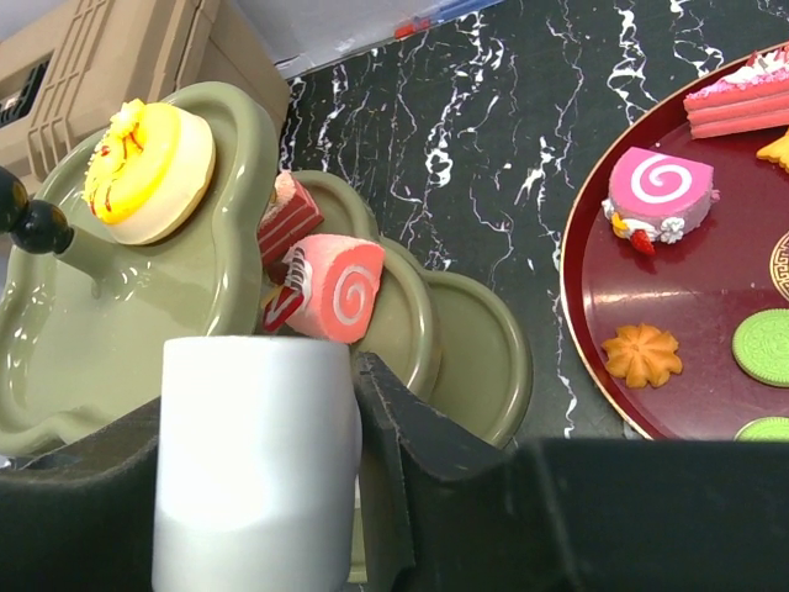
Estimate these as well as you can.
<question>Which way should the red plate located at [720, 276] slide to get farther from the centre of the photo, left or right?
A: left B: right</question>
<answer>B</answer>
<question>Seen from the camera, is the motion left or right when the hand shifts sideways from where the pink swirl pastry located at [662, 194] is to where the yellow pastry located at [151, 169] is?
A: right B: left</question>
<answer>B</answer>
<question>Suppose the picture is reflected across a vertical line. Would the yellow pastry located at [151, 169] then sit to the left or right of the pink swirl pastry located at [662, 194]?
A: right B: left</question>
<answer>A</answer>
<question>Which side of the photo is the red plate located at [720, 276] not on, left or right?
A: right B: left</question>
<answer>B</answer>
